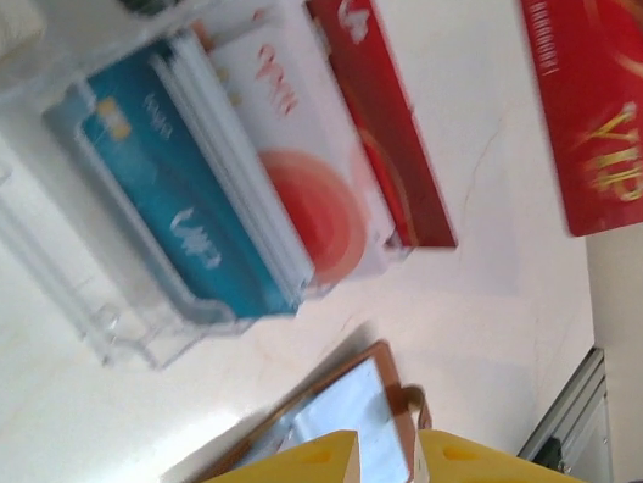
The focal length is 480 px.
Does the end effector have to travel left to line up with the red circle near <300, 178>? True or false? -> True
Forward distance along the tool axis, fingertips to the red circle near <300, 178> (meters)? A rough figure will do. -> About 0.09 metres
